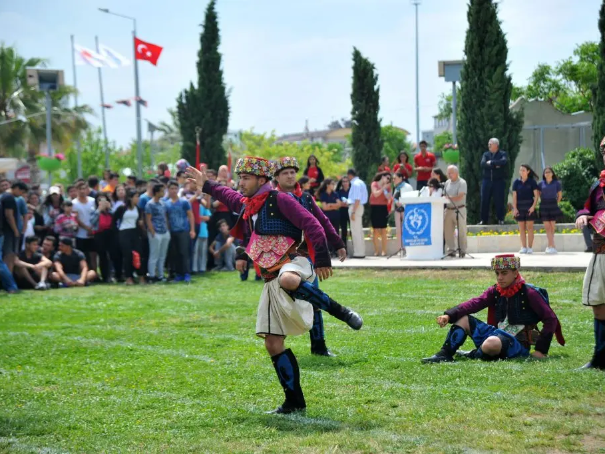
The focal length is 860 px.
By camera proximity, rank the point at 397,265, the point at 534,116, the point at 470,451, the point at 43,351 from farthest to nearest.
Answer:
1. the point at 534,116
2. the point at 397,265
3. the point at 43,351
4. the point at 470,451

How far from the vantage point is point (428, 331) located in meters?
11.0

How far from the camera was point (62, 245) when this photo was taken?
1911 cm

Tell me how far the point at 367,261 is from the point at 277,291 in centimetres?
1372

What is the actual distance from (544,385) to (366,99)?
24557mm

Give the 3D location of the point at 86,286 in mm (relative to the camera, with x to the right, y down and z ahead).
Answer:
(-4748, 1312, 18899)

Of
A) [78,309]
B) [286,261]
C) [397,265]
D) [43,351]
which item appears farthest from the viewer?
[397,265]

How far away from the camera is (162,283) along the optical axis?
746 inches

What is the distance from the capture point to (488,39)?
2636 centimetres

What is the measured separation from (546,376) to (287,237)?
2.78m

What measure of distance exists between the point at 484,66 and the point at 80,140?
119 ft

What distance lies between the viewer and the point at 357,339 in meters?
10.9

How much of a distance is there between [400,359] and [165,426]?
3.15m

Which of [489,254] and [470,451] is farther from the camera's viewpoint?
[489,254]

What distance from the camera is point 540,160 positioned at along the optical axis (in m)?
35.6

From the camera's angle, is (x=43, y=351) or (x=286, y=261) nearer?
(x=286, y=261)

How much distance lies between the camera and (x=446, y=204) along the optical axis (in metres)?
20.2

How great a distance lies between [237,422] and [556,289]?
942 centimetres

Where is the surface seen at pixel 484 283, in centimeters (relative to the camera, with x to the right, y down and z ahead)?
(343, 106, 1610)

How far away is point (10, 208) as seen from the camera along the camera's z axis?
57.7 ft

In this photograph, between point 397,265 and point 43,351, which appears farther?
point 397,265

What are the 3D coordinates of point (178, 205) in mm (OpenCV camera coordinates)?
(-2806, -488, 19330)

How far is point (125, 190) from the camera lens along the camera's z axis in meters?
19.7
